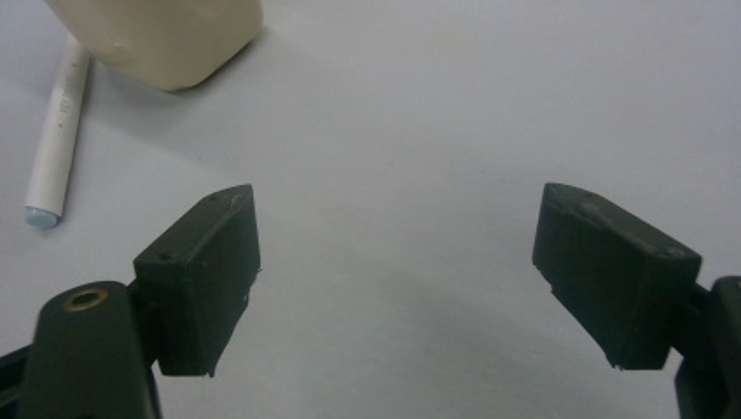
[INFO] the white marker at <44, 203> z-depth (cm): 15.8
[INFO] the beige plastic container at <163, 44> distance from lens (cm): 17.4
